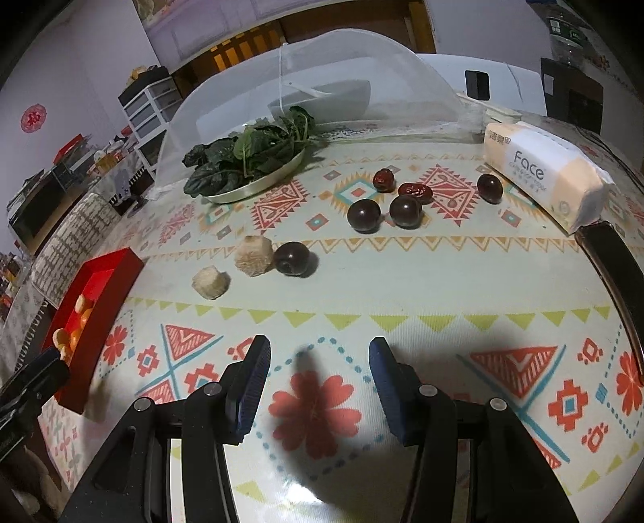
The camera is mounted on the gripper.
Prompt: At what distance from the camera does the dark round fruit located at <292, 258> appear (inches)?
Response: roughly 7.0 inches

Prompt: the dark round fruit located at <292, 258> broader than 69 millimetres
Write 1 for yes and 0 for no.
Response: 0

